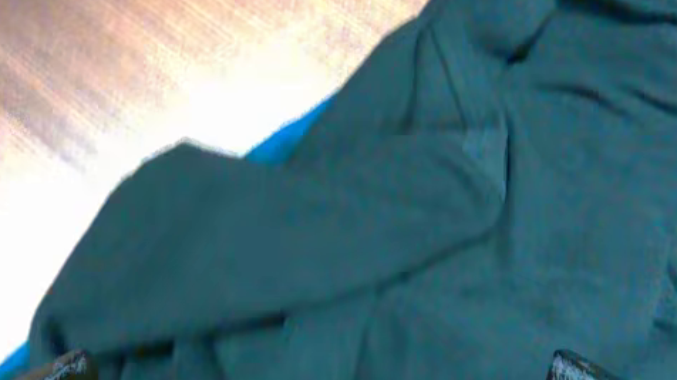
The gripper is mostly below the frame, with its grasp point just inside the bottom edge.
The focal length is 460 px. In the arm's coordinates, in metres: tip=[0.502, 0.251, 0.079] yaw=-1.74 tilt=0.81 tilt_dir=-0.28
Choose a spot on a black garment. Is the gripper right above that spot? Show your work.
Black garment: pixel (323, 303)
Going straight down, the gripper lands at: (301, 374)
Gap right in the image ≈ 0.006 m
Gap up in the image ≈ 0.022 m
Image right, in the arm's axes = (cos(yaw), sin(yaw)) = (cos(-1.74), sin(-1.74)) = (-0.168, -0.986)
Image up, in the arm's axes = (-sin(yaw), cos(yaw)) = (0.986, -0.168)
Move = gap right × image right + gap up × image up = 0.006 × (-0.168, -0.986) + 0.022 × (0.986, -0.168) = (0.021, -0.010) m
New position = tip + move = (0.502, 0.251) + (0.021, -0.010) = (0.523, 0.241) m
Length of the move = √(0.021² + (-0.010)²) = 0.023 m
Lined up (within 0.02 m)? 0.023 ≥ 0.02, so no
